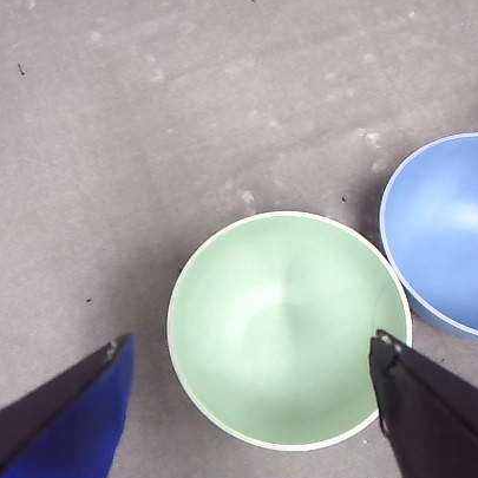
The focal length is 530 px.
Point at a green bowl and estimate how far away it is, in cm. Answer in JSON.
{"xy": [282, 299], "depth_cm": 40.6}
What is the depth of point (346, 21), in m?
0.537
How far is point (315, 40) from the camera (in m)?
0.528
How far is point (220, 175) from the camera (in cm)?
46.5
